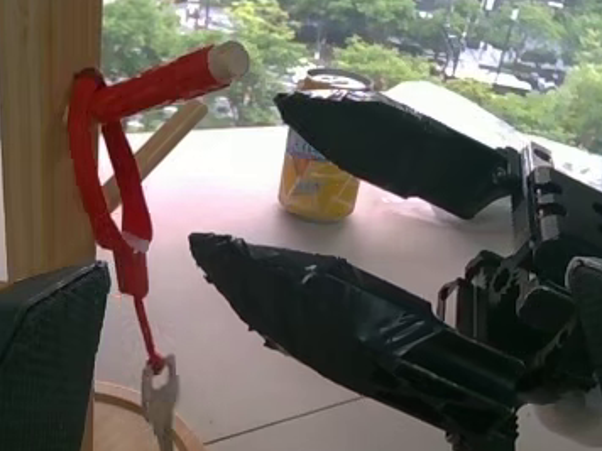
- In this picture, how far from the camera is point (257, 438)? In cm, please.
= 32.3
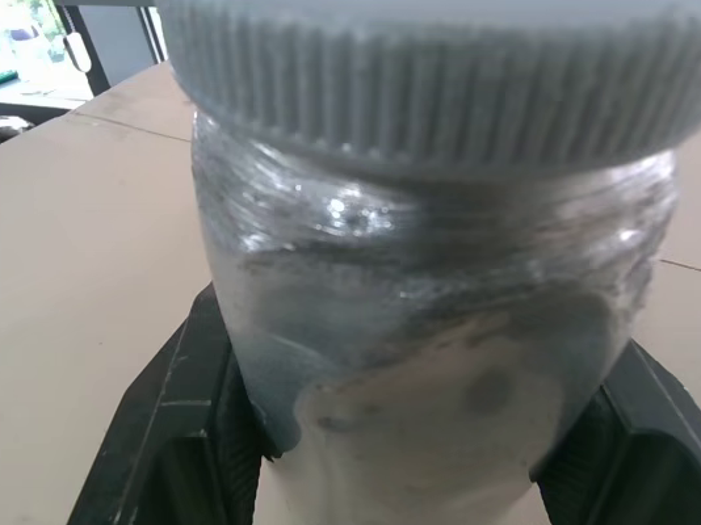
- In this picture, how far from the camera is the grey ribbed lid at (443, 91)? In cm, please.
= 4.5
